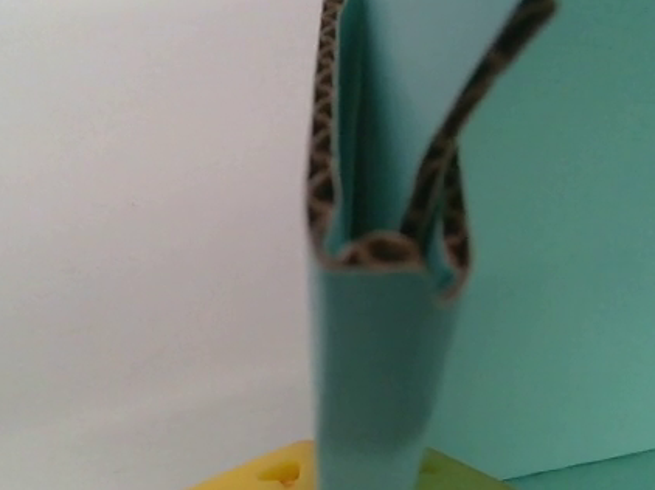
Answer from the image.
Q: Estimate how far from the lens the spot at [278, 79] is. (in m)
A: Looks like 0.236 m.
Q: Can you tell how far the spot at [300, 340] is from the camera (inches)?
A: It's 8.3 in away.
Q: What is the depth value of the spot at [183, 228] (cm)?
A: Approximately 22.2 cm.
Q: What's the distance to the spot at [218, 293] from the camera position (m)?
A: Close to 0.215 m.
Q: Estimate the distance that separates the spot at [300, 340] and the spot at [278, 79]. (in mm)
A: Approximately 101 mm.
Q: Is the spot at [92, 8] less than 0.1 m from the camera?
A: no
